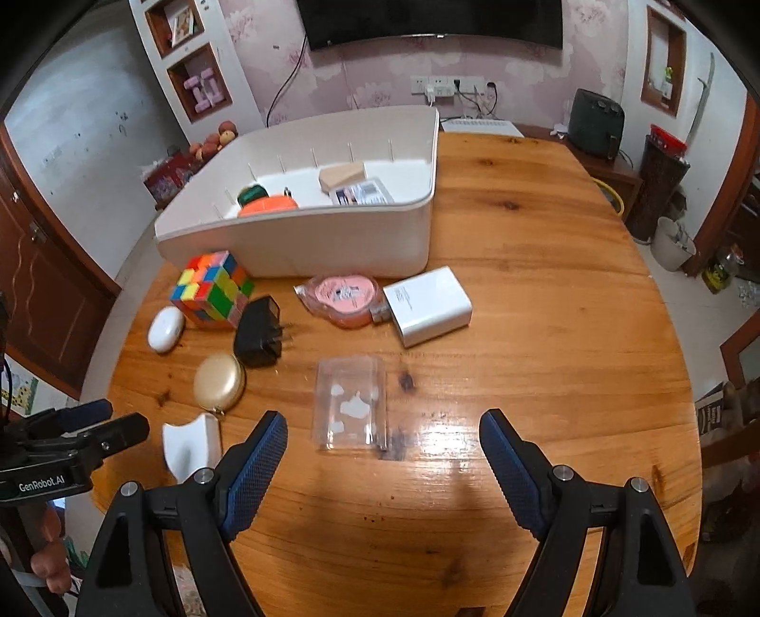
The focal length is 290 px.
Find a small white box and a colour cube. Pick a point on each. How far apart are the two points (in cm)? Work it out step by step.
Small white box: pixel (428, 305), depth ≈ 20.6 cm
Colour cube: pixel (212, 290), depth ≈ 21.7 cm
Offset across the image ≈ 17.8 cm
Depth offset = 21.7 - 20.6 = 1.1 cm
Distance = √(offset across the image² + depth offset²) = √(17.8² + 1.1²) = 17.8 cm
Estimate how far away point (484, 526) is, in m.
0.151
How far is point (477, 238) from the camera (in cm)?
27.1
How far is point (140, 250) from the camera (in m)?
1.664
